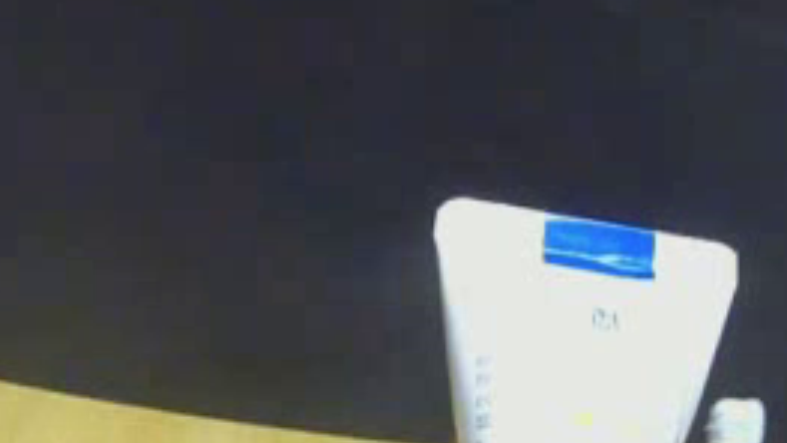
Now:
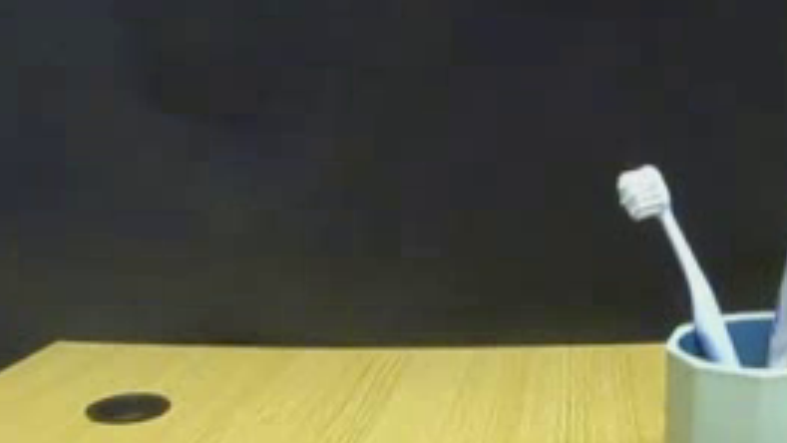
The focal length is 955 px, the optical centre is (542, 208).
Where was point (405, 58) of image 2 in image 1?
out of view
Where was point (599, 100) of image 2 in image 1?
[124, 134]
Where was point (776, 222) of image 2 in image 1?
[312, 308]
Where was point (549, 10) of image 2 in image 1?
[86, 16]
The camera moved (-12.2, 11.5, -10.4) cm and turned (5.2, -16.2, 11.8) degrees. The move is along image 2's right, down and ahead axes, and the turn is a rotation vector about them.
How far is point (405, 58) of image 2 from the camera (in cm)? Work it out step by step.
Same point in image 1: out of view, so can't triangulate
Estimated depth: about 63.3 cm
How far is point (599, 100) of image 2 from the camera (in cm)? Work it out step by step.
Same point in image 1: (124, 134)
Lens distortion: too large to triangulate
Estimated depth: about 63.3 cm
